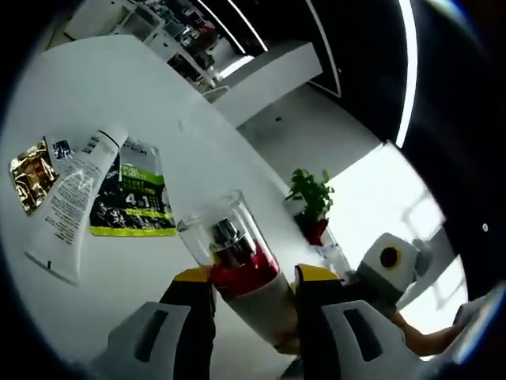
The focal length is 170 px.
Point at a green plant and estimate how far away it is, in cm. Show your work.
Pixel: (304, 188)
Endpoints: (309, 222), (310, 174)
Size in the image = sqrt((310 - 309)^2 + (222 - 174)^2) = 48 px
Real size: about 32.1 cm
Depth = focal length * real size / size in the image = 170 * 32.1 / 48 = 113.7 cm
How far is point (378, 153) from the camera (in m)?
2.252
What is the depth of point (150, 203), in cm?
18.5
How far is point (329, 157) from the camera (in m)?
2.645
